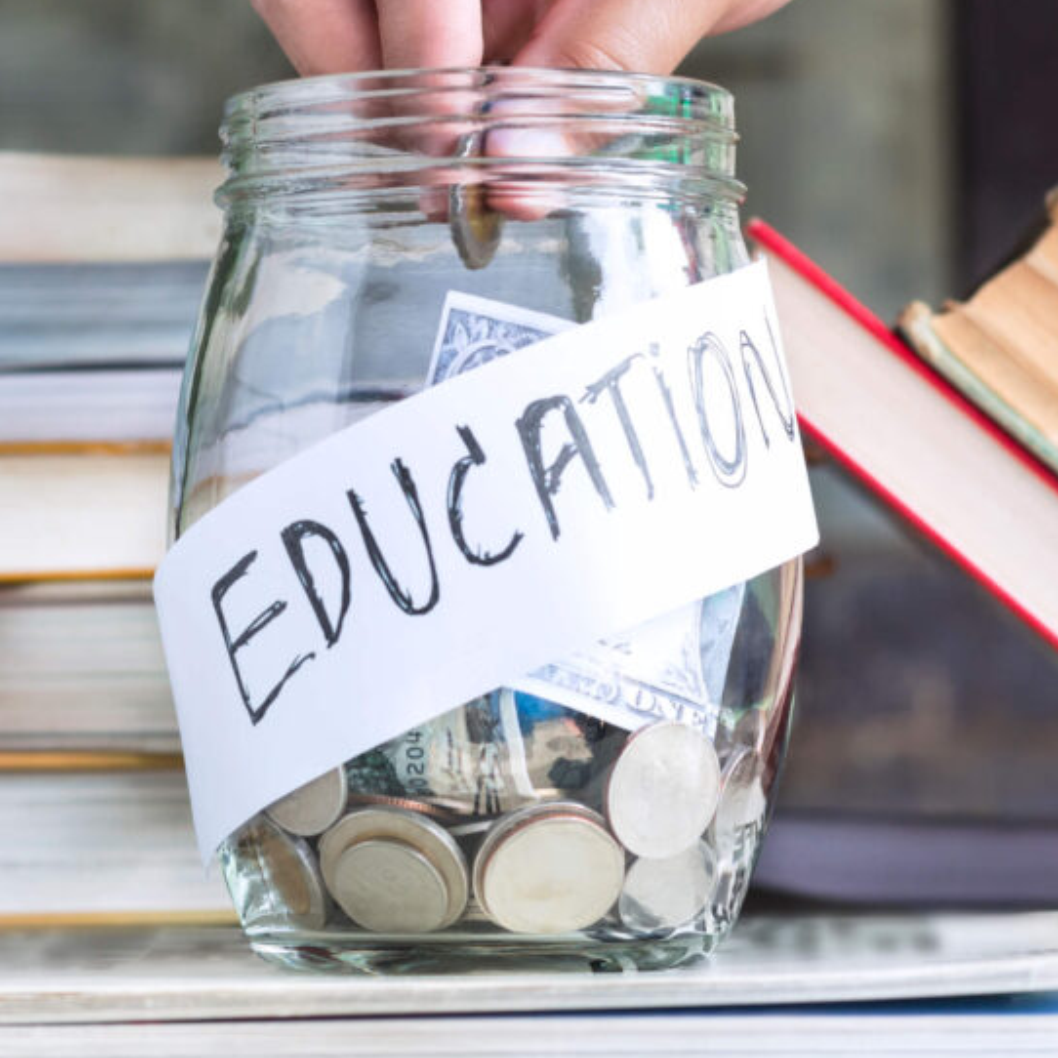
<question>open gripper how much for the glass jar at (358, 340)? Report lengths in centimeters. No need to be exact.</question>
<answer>10</answer>
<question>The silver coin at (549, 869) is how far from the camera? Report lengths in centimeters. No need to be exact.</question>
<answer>44</answer>
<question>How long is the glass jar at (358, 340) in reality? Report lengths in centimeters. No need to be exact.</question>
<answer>14</answer>
